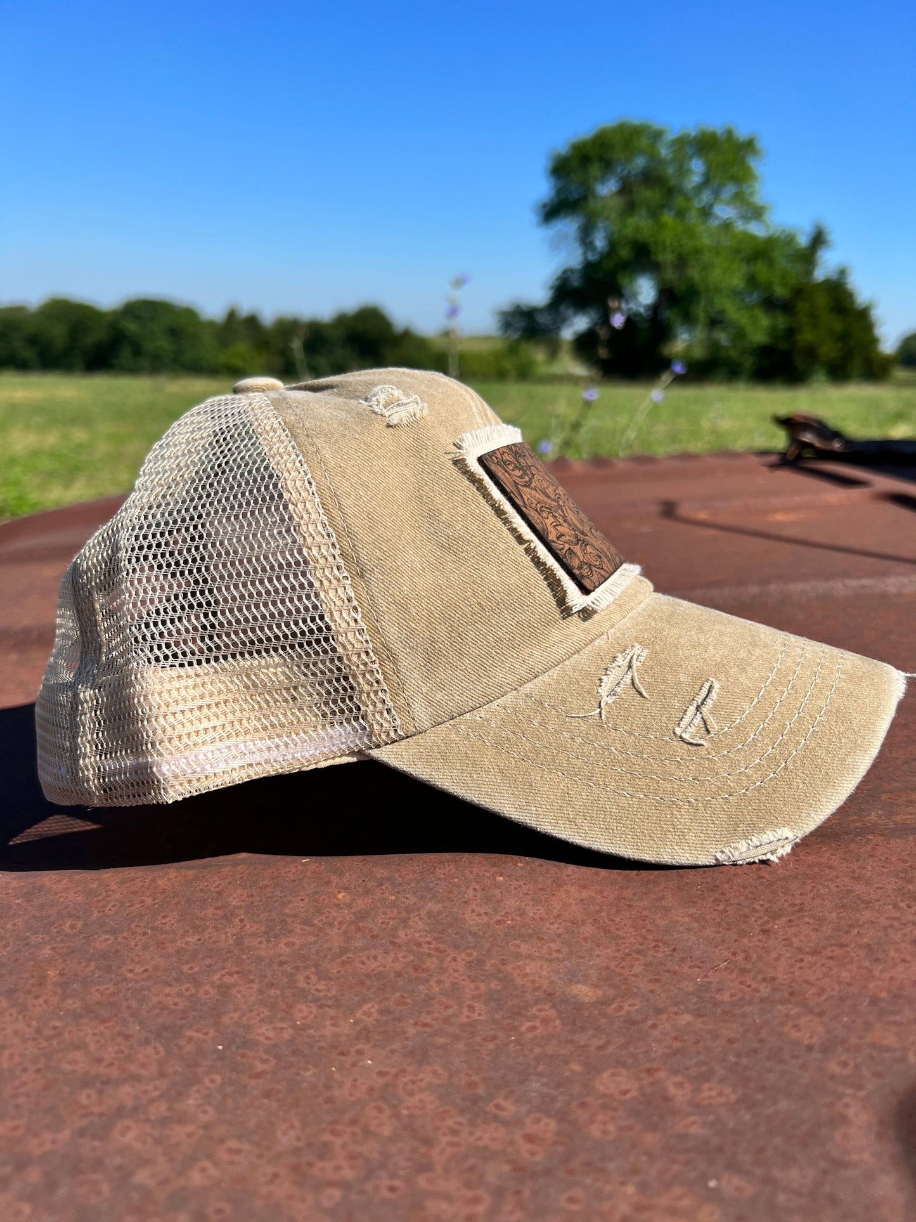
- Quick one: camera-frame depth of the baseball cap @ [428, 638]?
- It's about 0.457m away.
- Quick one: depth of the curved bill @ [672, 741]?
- It's about 0.454m away.
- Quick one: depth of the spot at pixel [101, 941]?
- It's about 0.440m away.
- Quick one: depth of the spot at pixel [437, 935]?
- It's about 0.435m away.
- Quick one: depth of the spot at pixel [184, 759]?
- It's about 0.444m away.
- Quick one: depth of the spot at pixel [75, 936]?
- It's about 0.444m away.
